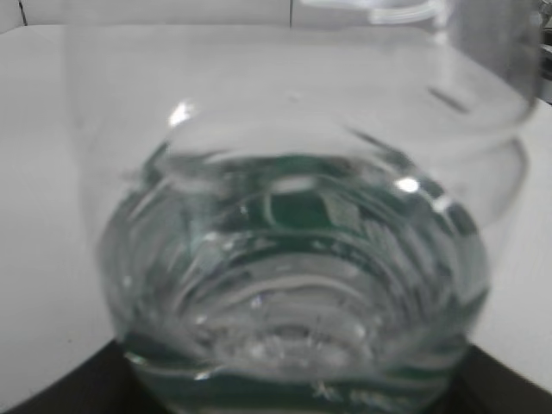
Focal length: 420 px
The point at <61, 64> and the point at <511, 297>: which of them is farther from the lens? The point at <61, 64>.
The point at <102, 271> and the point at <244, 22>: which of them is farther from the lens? The point at <244, 22>.
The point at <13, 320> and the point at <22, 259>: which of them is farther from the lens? The point at <22, 259>.
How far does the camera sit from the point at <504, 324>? 169 millimetres.
